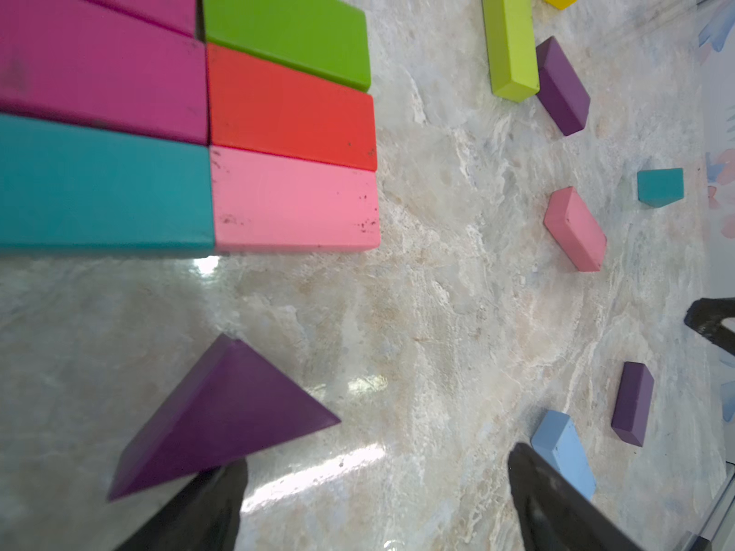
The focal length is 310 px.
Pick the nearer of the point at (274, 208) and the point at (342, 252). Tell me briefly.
The closer one is the point at (274, 208).

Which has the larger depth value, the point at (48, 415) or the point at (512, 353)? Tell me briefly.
The point at (512, 353) sits farther back.

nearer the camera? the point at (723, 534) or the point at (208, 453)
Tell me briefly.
The point at (208, 453) is closer.

